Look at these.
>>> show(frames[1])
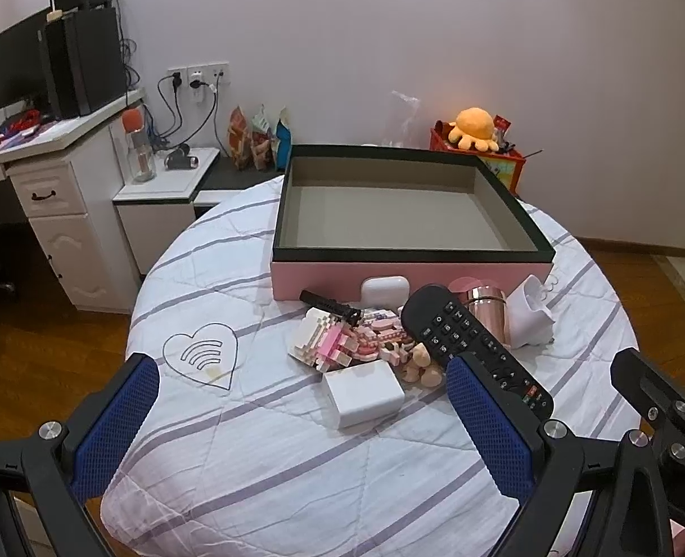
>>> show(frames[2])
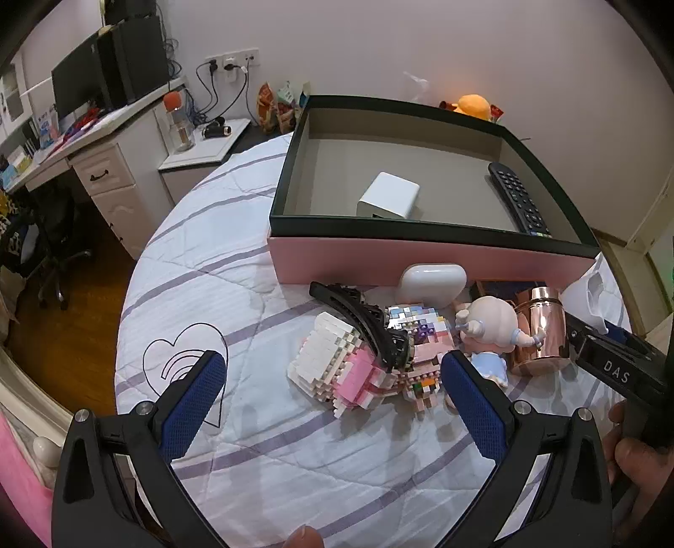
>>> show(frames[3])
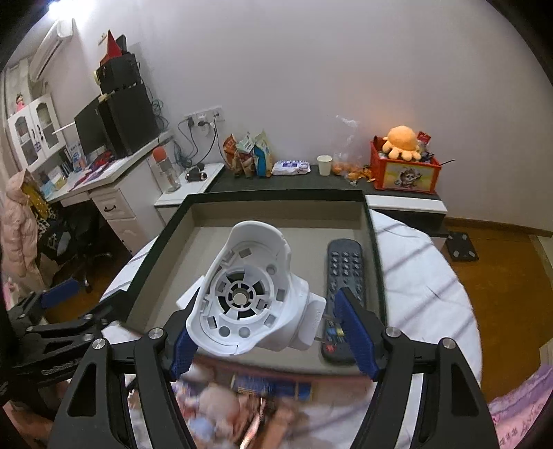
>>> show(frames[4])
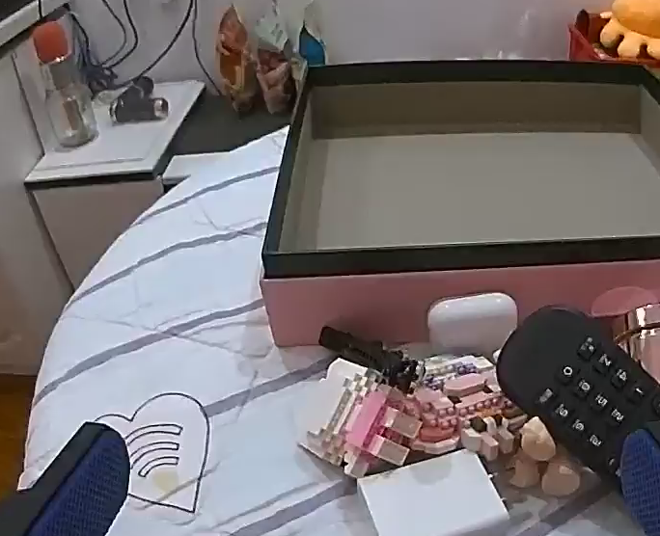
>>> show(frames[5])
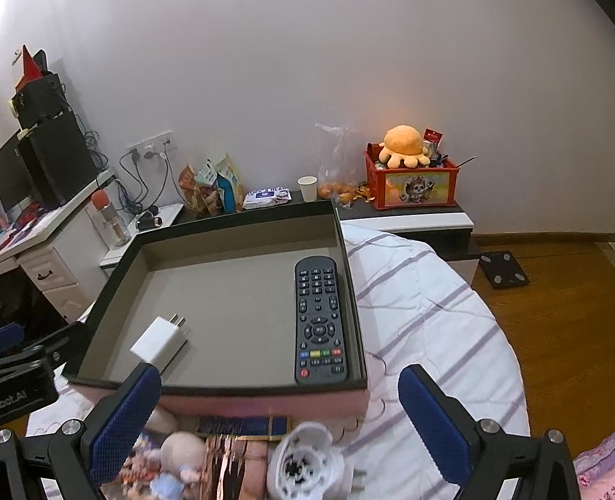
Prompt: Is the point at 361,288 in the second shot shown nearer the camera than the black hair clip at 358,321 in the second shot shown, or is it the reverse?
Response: the black hair clip at 358,321 in the second shot shown

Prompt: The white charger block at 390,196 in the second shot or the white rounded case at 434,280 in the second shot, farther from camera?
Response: the white charger block

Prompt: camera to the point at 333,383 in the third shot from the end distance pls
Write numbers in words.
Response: sixteen centimetres

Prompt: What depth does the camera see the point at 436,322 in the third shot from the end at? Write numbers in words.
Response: eighteen centimetres

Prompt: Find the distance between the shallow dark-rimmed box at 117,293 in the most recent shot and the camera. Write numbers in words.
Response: thirty centimetres

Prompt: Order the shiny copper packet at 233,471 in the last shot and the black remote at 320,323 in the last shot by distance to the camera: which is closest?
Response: the shiny copper packet

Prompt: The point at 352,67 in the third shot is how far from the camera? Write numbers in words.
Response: sixty-nine centimetres

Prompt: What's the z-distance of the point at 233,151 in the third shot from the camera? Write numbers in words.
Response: one hundred four centimetres

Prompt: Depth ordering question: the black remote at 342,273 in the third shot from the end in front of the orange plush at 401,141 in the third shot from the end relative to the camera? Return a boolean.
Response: true

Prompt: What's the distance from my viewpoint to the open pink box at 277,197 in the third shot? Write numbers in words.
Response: thirty-one centimetres

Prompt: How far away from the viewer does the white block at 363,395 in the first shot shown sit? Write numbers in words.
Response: twenty-three centimetres

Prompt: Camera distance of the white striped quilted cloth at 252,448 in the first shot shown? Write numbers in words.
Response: twenty-one centimetres

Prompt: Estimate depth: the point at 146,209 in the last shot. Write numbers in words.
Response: one hundred twenty-four centimetres

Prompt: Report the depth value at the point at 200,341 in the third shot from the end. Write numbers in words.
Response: seven centimetres

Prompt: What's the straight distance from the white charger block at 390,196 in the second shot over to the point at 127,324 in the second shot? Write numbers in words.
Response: twenty-three centimetres

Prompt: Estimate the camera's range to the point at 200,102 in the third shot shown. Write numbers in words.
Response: ninety-six centimetres

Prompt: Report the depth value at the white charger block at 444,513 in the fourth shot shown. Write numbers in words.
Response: twenty-one centimetres

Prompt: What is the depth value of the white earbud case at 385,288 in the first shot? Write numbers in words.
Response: twenty-nine centimetres

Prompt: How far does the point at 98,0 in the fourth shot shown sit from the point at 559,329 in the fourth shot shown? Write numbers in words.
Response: one hundred thirty-three centimetres

